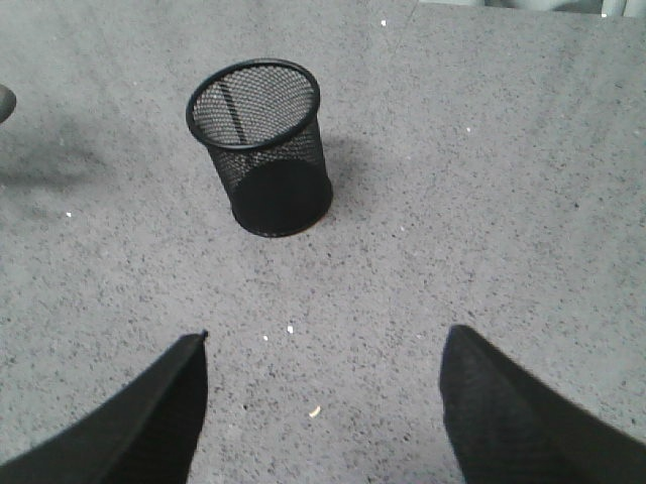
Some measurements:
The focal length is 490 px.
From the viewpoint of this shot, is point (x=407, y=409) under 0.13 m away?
No

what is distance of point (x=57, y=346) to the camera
0.343 m

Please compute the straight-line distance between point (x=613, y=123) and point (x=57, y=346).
0.453 m

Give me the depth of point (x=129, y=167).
0.443 m

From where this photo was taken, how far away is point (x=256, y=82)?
0.357 m

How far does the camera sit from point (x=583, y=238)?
0.342 m

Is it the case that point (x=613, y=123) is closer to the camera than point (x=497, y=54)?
Yes

